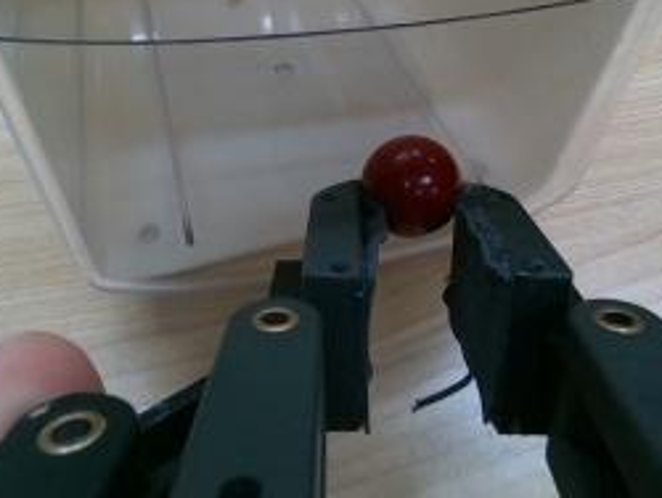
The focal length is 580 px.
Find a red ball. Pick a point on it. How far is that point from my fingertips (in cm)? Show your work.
Where the fingertips would meet: at (403, 233), depth ≈ 11.2 cm
Red ball: at (411, 176), depth ≈ 10.5 cm
Forward = object depth − fingertip depth = 10.5 − 11.2 = -0.7 cm
Right of the fingertips ≈ 0.1 cm
Down from the fingertips ≈ -1.0 cm
Straight-line distance = √(forward² + right² + down²) = √((-0.7)² + 0.1² + (-1.0)²) = 1.2 cm
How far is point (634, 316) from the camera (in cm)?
7.4
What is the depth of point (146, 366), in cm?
14.2
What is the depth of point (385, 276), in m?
0.165
